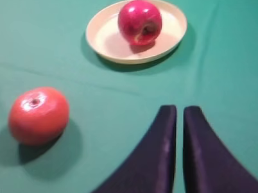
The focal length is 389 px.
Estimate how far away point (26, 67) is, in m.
0.580
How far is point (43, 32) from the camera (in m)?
0.646
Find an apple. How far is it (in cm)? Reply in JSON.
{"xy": [140, 21], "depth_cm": 56.5}
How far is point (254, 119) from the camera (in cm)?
50.9
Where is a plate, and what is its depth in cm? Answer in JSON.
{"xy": [172, 34], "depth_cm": 65.9}
